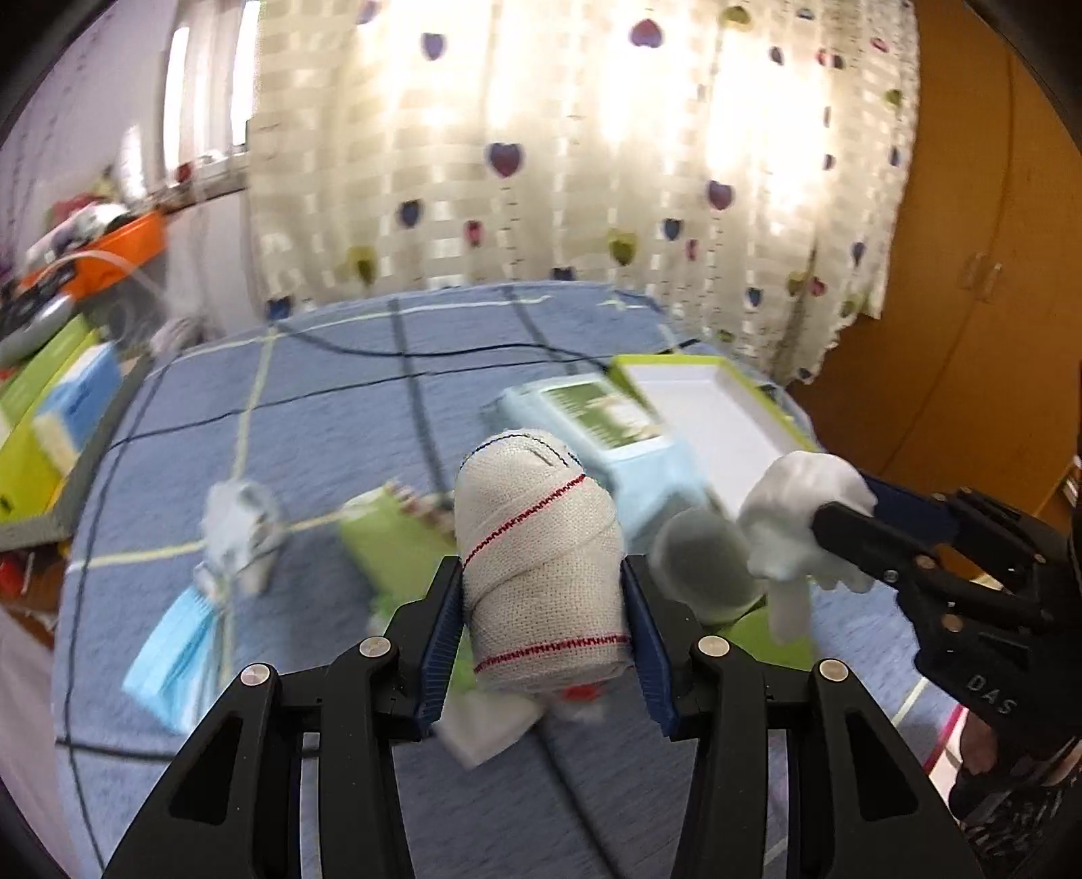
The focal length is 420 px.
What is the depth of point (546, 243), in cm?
63.2
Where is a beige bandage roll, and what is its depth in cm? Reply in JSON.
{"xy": [542, 547], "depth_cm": 10.2}
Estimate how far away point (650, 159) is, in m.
0.562
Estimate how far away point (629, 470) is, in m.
0.246
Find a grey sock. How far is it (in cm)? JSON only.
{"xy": [235, 535], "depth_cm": 19.7}
